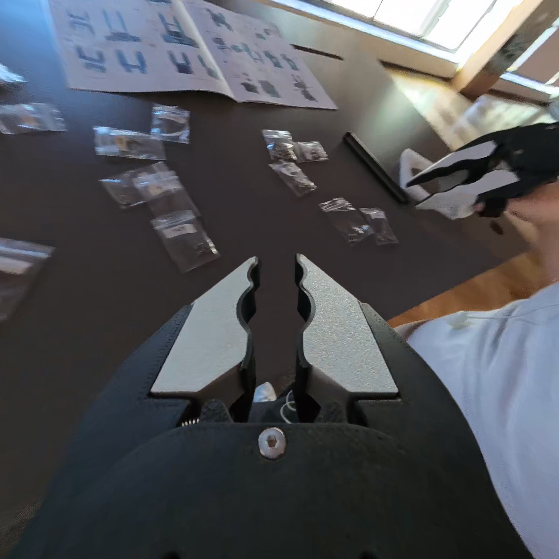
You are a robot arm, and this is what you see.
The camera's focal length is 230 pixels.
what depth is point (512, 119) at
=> 192.8 inches from the camera.
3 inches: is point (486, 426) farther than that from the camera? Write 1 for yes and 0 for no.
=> 1
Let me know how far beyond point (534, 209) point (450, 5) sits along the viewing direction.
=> Point (450, 5) is 134.6 inches farther back.
